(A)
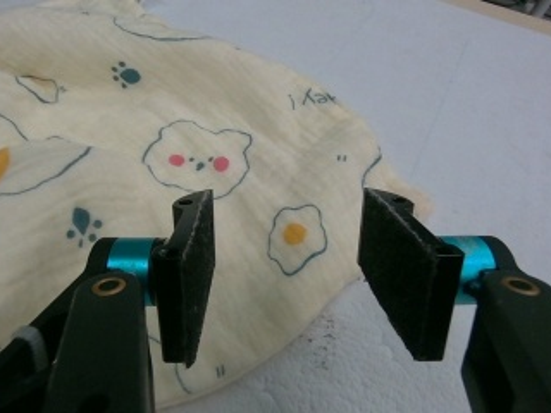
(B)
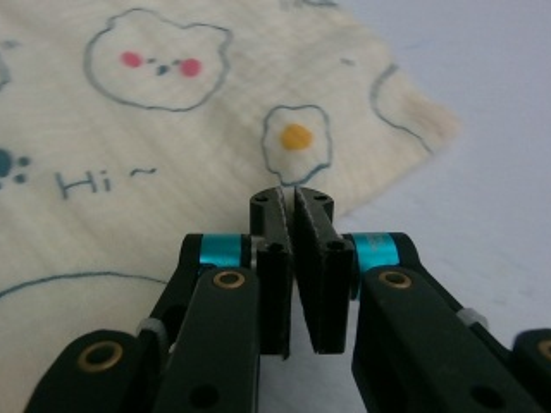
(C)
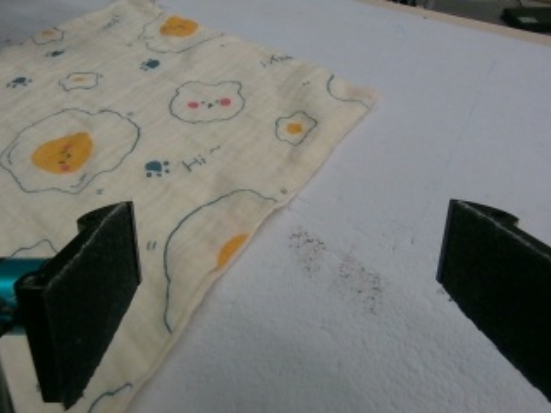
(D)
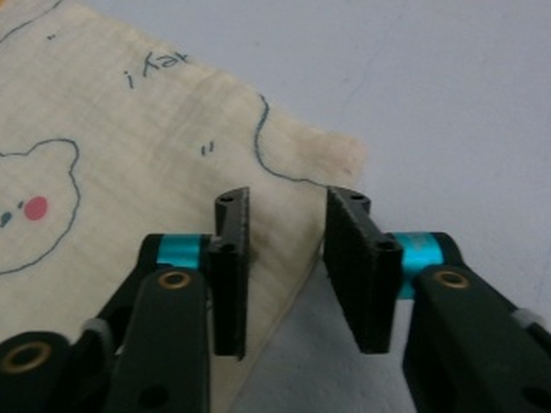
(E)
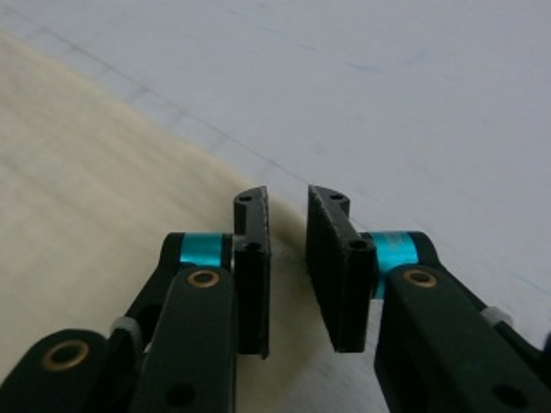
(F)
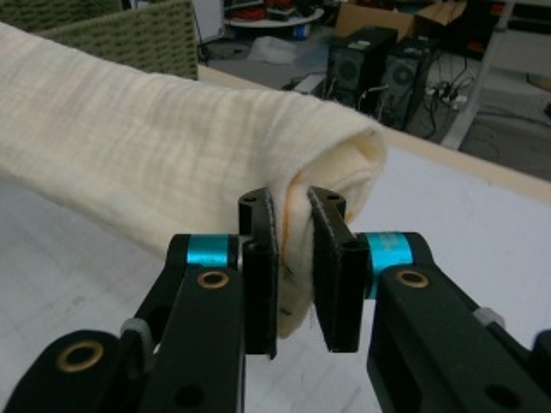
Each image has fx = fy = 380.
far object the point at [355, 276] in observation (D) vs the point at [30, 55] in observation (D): the point at [30, 55] in observation (D)
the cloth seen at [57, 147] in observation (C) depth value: 0.223 m
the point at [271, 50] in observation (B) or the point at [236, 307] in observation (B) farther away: the point at [271, 50] in observation (B)
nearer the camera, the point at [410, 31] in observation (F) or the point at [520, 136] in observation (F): the point at [520, 136] in observation (F)
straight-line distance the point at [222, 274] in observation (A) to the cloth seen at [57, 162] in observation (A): 0.077 m
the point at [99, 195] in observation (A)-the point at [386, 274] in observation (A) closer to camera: the point at [386, 274] in observation (A)
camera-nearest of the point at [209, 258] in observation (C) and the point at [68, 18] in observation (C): the point at [209, 258] in observation (C)
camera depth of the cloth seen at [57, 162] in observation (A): 0.138 m
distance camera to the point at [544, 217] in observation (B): 0.146 m
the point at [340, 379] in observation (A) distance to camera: 0.132 m
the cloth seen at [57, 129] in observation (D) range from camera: 0.132 m
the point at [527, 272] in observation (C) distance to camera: 0.074 m
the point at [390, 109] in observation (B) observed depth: 0.153 m
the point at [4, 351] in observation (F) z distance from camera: 0.228 m
